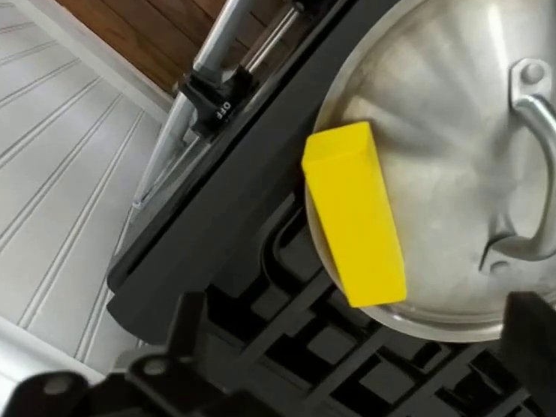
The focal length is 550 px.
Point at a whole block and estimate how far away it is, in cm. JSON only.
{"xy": [356, 217], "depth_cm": 23.0}
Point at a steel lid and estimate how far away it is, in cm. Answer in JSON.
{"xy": [446, 175], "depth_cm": 25.6}
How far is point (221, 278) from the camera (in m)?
0.312
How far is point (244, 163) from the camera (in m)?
0.260
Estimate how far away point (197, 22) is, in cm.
109.5
